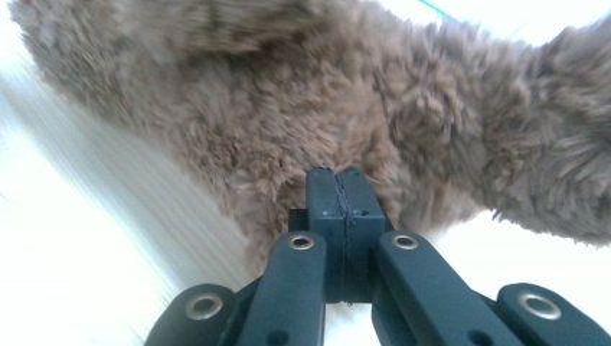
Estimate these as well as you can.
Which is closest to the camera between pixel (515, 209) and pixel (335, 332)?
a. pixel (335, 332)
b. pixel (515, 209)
b. pixel (515, 209)
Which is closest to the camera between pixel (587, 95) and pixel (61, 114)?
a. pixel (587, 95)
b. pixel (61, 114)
a. pixel (587, 95)
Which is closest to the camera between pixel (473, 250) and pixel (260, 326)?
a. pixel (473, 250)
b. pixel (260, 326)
b. pixel (260, 326)
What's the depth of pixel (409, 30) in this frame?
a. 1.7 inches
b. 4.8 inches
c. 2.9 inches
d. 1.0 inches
b. 4.8 inches
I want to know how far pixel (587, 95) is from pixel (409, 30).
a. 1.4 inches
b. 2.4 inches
b. 2.4 inches
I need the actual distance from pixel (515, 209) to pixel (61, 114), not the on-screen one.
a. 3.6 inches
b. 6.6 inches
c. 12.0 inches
c. 12.0 inches
